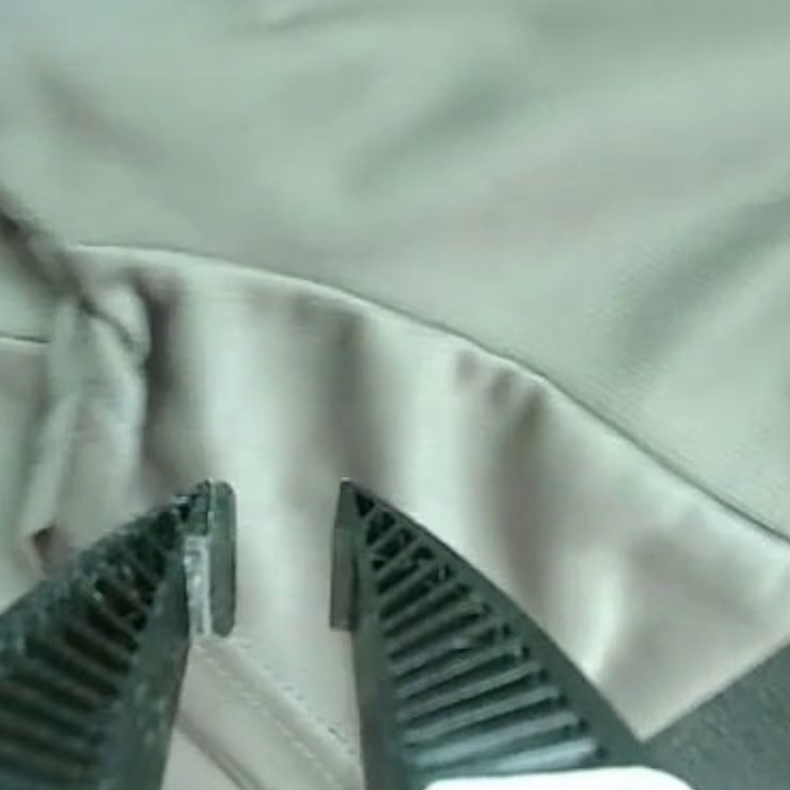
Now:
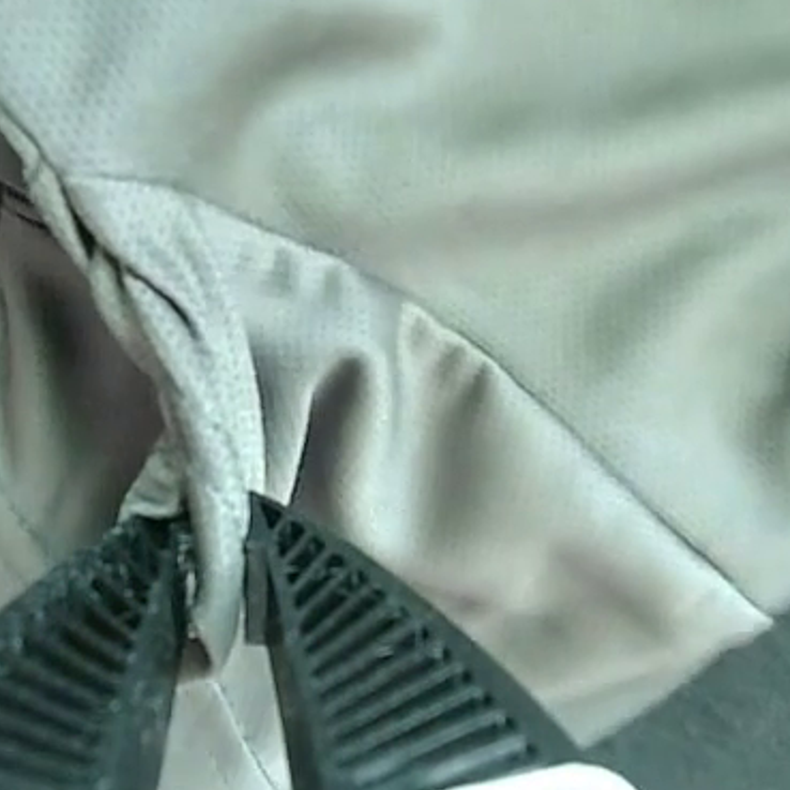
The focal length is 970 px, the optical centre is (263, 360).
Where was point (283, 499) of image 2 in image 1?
hidden
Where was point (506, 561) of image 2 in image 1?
hidden
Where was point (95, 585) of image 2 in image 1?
on the gripper
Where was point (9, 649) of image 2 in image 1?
on the gripper
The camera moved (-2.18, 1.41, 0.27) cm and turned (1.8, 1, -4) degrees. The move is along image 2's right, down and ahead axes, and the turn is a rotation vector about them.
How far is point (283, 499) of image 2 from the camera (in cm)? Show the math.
Match in image 1: hidden, so can't triangulate
Depth by eye ≈ 15.4 cm
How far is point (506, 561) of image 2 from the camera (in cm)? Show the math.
Match in image 1: hidden, so can't triangulate
Depth by eye ≈ 15.8 cm
